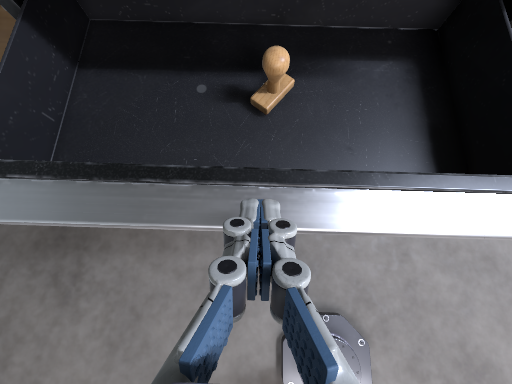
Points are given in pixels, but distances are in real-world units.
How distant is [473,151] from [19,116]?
54.1 centimetres

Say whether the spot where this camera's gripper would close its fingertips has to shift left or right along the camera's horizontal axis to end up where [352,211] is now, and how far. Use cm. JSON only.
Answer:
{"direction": "right", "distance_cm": 7.2}

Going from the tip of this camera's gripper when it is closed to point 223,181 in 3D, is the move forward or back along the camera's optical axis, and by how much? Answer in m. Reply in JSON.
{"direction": "forward", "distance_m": 0.043}

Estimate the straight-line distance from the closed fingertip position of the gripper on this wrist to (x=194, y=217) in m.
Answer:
0.06

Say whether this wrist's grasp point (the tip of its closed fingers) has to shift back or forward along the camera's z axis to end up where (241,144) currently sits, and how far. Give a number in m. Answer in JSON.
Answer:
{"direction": "forward", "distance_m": 0.168}

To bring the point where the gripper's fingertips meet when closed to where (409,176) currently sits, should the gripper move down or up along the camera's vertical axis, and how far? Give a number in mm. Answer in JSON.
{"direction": "up", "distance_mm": 34}

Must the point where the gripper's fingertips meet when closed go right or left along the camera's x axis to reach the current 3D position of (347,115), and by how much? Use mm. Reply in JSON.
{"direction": "right", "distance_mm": 124}

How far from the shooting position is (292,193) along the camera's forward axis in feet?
0.59

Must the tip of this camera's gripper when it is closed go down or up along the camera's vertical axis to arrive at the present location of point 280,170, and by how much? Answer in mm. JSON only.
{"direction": "up", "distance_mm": 38}

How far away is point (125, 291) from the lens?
3.392ft

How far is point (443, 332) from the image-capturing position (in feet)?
3.27

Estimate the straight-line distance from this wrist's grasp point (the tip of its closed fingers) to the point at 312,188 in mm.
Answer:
66

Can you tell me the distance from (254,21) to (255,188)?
0.31 meters

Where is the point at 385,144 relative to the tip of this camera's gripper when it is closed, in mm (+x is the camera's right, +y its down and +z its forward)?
(170, -84, 169)

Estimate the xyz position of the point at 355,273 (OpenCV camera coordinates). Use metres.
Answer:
(0.455, 0.373, 1.058)

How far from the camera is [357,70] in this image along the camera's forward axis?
1.108ft

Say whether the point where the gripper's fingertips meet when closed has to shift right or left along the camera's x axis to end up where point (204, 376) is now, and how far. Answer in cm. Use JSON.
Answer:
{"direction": "left", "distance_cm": 1.8}

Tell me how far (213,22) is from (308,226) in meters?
0.36

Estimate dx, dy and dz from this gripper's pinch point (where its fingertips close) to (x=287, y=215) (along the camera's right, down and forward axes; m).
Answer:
(0.022, -0.003, 0.038)

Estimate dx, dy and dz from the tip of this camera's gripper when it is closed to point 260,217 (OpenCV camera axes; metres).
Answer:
(0.000, -0.007, -0.007)
